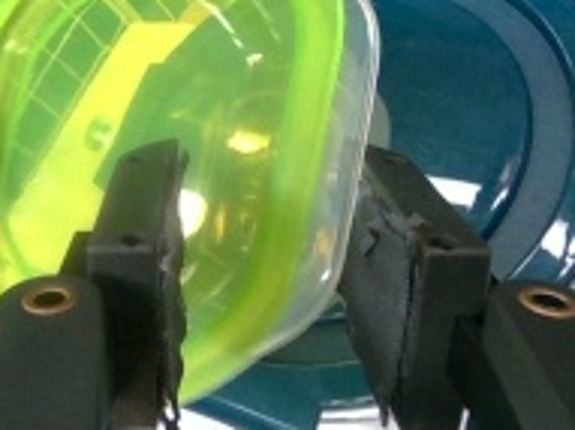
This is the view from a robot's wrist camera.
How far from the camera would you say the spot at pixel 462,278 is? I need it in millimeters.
About 79 mm.

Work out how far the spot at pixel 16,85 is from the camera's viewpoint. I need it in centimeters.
Roughly 15.2 cm.

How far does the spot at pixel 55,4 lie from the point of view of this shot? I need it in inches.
That's 5.8 in.

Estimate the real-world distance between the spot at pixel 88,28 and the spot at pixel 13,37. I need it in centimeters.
~2.0 cm

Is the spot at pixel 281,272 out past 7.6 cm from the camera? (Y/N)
Y.

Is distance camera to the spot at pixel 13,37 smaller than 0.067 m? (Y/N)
N.

